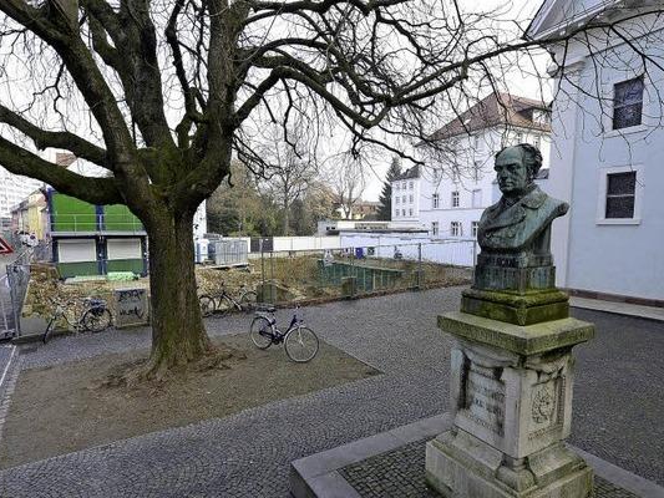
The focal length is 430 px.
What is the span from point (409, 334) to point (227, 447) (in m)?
5.66

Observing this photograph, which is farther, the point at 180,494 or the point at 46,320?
the point at 46,320

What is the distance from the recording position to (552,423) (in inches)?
133

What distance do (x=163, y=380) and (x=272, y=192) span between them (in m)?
38.0

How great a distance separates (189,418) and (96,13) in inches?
249

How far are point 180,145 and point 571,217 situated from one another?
1193 centimetres

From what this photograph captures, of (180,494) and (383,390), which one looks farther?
(383,390)

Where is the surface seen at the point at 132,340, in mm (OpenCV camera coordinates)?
(-4452, 2051, 9441)

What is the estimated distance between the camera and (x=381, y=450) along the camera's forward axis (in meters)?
4.32

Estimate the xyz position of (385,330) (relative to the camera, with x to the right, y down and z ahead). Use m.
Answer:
(1.26, 1.92, 10.00)

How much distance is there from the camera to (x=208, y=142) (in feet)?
22.1

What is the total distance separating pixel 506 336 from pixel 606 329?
846 cm

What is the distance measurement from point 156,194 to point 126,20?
110 inches

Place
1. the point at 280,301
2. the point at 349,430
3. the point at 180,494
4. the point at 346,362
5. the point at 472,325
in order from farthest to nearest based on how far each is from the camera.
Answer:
1. the point at 280,301
2. the point at 346,362
3. the point at 349,430
4. the point at 180,494
5. the point at 472,325

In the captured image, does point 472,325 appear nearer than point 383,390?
Yes

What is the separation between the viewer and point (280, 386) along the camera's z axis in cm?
664

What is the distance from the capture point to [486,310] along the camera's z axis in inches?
136

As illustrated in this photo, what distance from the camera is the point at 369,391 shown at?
6.38 m

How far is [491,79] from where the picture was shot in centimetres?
576

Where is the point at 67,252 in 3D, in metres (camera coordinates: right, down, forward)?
(-13.74, 0.17, 21.95)

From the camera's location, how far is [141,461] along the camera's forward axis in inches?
180

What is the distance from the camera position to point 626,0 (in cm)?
1121

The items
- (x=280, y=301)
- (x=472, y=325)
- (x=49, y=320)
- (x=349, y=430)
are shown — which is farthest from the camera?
(x=280, y=301)
